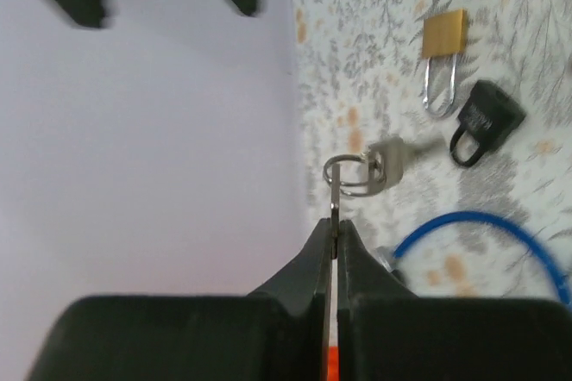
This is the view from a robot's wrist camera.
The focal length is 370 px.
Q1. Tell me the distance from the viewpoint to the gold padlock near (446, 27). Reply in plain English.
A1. Measured from the camera, the gold padlock near (446, 27) is 15.9 inches away.

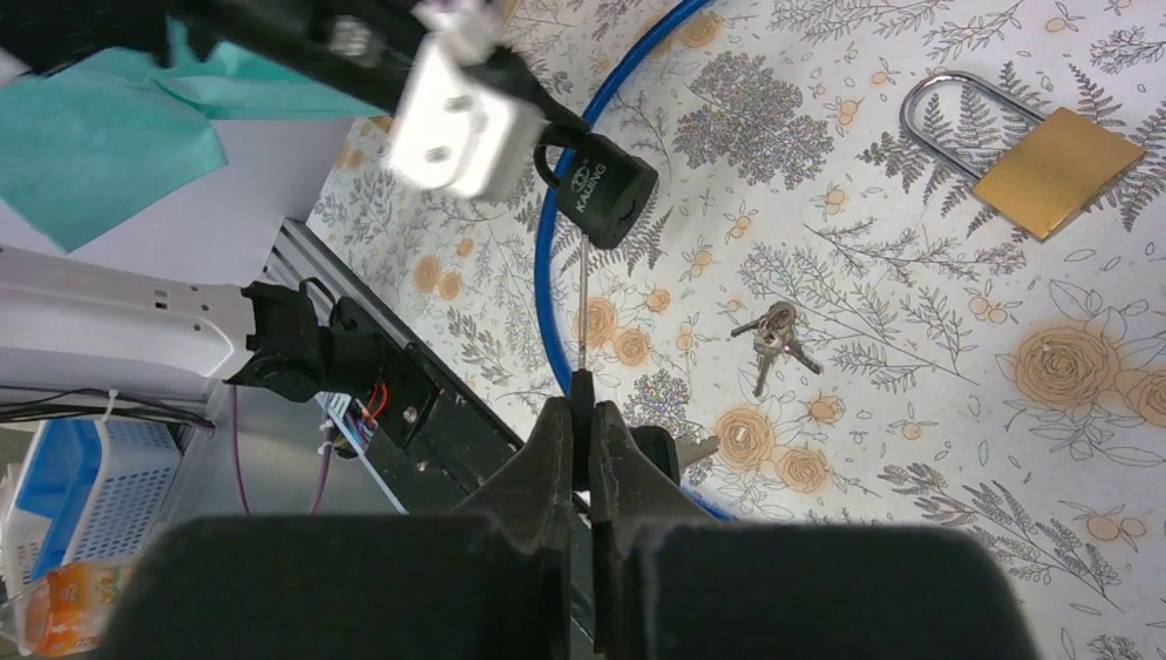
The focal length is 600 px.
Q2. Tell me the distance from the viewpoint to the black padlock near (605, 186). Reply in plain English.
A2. Measured from the camera, the black padlock near (605, 186) is 13.6 inches away.

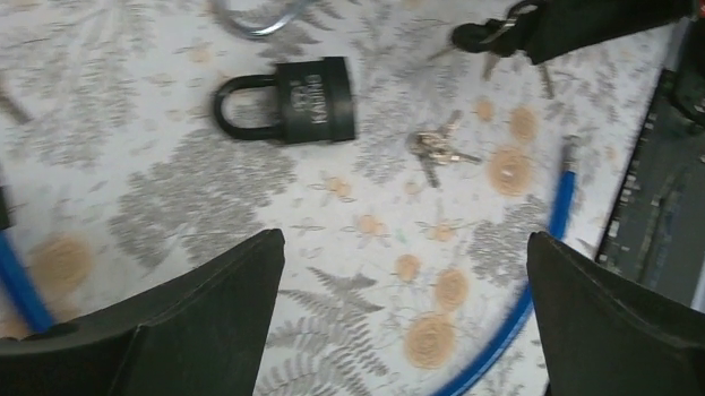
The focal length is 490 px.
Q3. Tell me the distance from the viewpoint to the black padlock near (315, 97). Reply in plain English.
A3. Measured from the camera, the black padlock near (315, 97) is 12.2 inches away.

